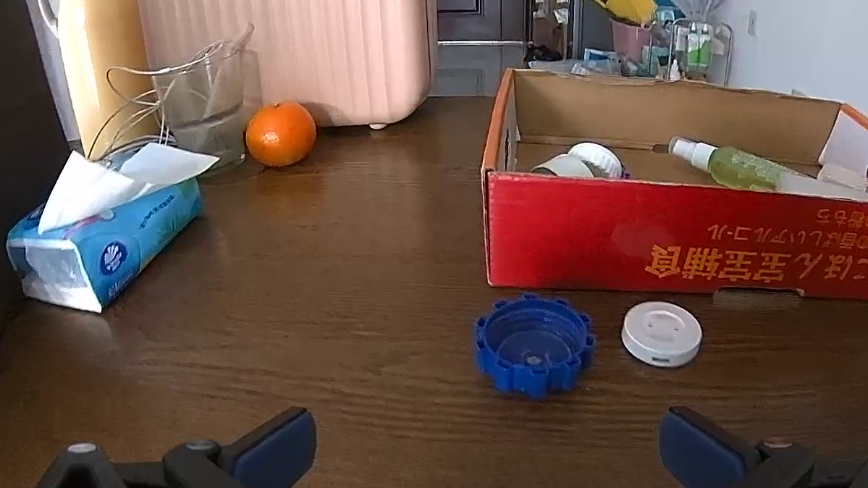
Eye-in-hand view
Measuring x from the photo's centre, increasing to the right, is the red cardboard box @ (667, 229)'s horizontal error negative or positive? Answer in JSON.
=> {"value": "positive"}
If the tissue pack @ (79, 264) should be pushed away from the ridged blue plastic bottle cap @ (534, 346), do the fingers go on its left or right side in the camera image? Answer in JSON.
=> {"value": "right"}
Hauling the ridged blue plastic bottle cap @ (534, 346) over to the tissue pack @ (79, 264), which side of the ridged blue plastic bottle cap @ (534, 346) is the leading side, left or right? Answer in JSON.
=> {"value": "left"}
